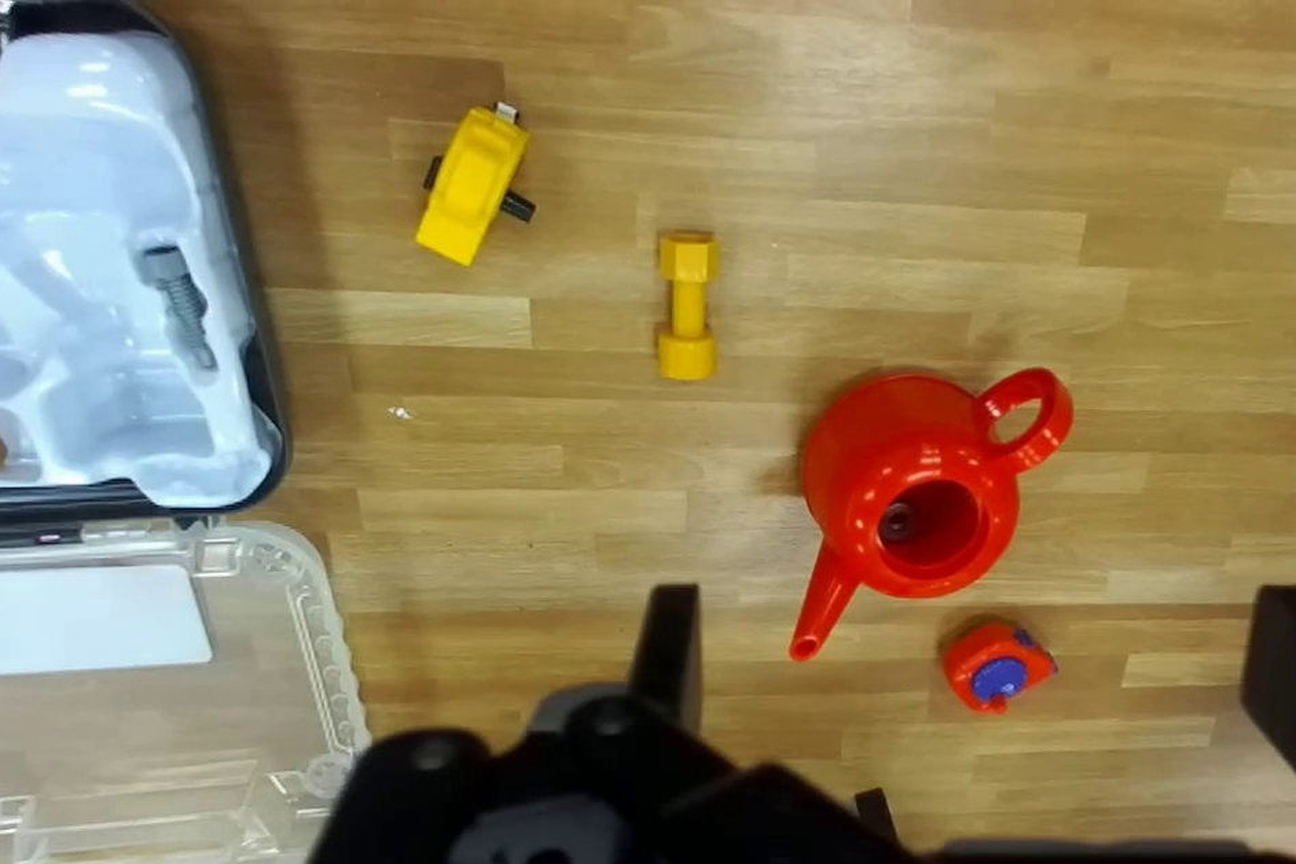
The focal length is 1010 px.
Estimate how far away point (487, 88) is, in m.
0.448
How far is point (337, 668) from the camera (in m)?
0.577
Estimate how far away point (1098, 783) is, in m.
0.697
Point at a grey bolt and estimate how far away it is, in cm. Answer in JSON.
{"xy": [164, 263], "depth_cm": 42.1}
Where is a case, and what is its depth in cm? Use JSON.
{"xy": [139, 730], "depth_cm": 57.9}
